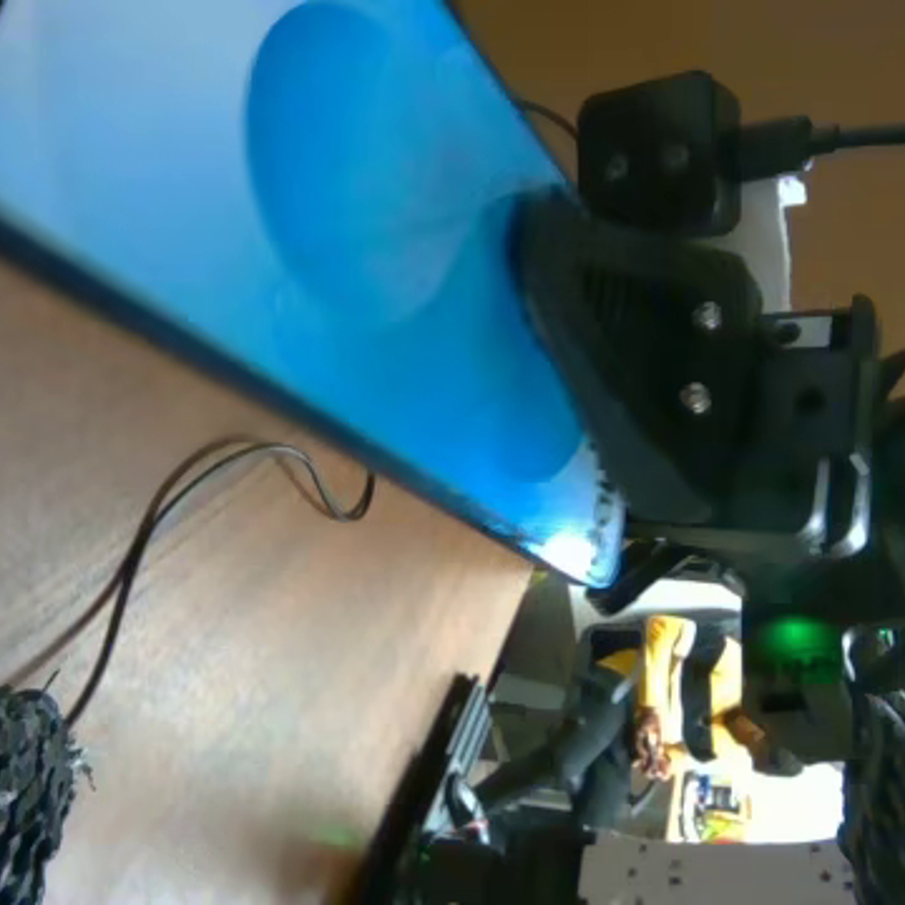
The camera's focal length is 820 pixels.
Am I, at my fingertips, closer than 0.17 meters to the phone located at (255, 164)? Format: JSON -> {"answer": true}
